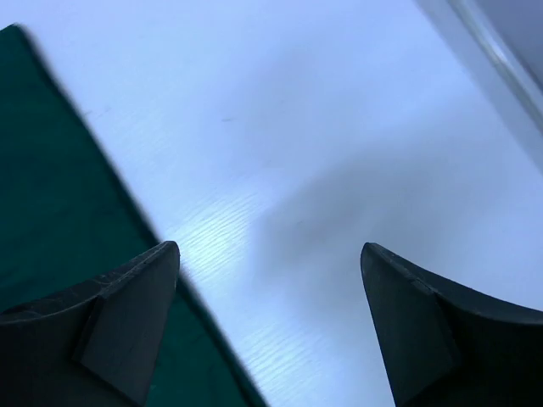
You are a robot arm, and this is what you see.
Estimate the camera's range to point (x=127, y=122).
About 27.9cm
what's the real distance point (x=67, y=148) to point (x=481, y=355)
About 30.8cm
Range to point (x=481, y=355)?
About 6.5cm
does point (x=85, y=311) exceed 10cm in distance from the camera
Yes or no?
No
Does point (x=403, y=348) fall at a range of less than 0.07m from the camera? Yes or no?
No
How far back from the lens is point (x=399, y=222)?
About 26.3cm
